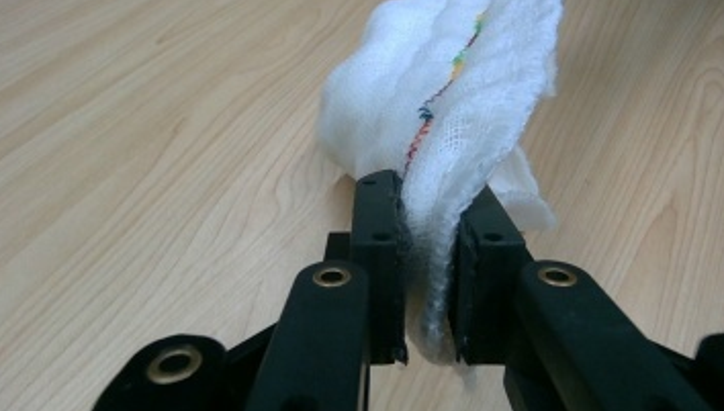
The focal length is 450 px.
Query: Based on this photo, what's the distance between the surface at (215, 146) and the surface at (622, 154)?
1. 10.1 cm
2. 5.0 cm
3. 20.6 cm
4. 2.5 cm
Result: 3
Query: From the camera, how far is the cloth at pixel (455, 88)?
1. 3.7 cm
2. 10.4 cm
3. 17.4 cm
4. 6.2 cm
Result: 2
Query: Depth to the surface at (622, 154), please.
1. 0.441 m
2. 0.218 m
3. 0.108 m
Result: 2
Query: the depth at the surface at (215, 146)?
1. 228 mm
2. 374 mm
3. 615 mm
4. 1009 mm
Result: 1
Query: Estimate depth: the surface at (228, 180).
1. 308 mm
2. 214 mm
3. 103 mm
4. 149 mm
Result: 2
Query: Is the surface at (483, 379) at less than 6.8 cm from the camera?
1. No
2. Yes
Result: 1
